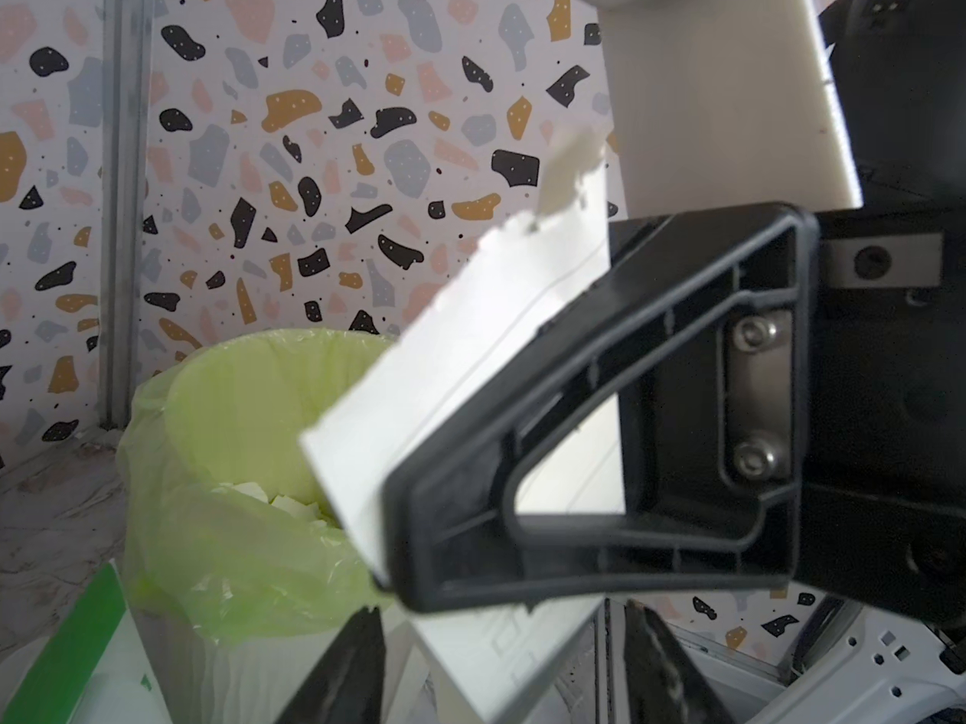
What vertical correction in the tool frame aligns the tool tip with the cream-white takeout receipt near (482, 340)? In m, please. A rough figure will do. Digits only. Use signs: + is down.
-0.06
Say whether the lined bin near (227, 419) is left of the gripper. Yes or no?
yes
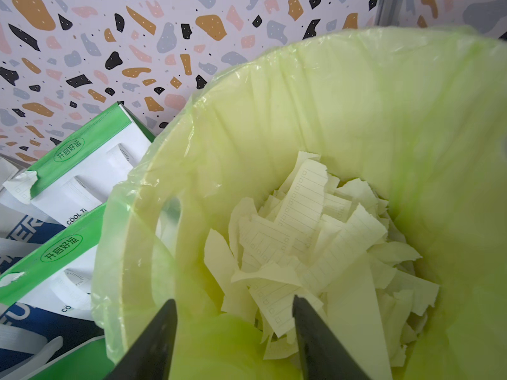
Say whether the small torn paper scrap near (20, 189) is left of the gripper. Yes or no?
yes
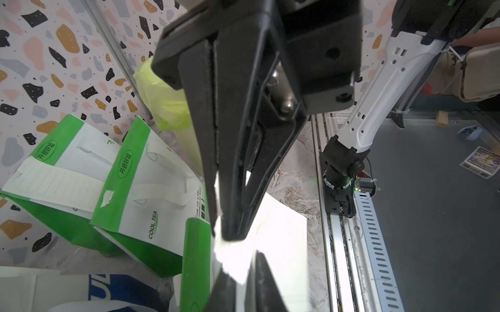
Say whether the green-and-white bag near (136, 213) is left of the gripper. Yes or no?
yes
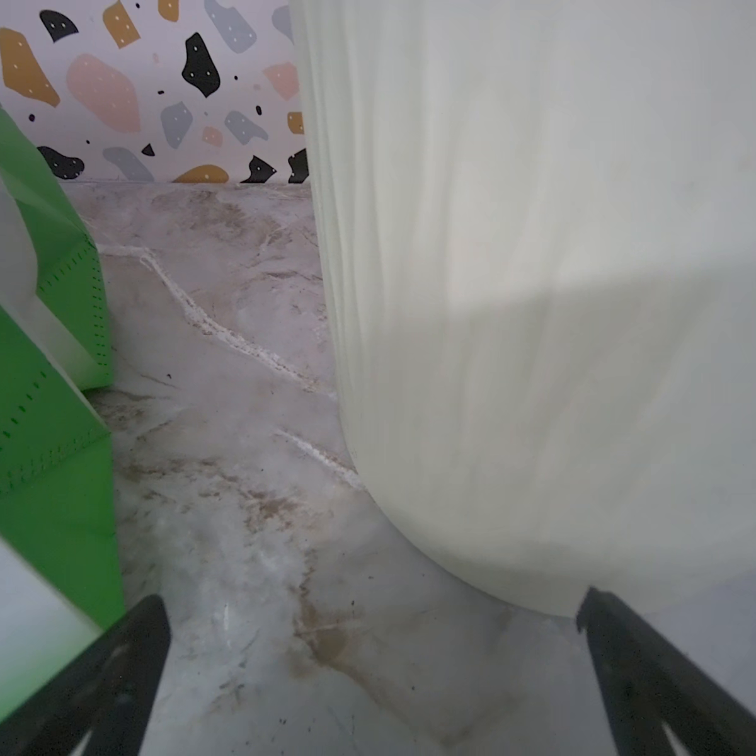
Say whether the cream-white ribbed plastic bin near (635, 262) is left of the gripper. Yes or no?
no
